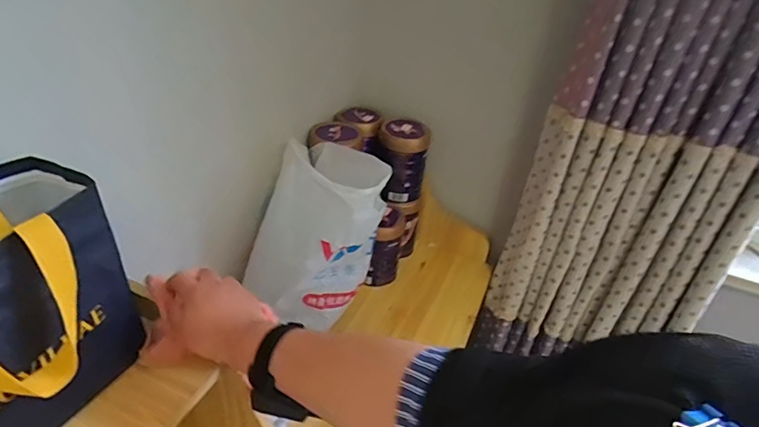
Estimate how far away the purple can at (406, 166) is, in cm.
122.6
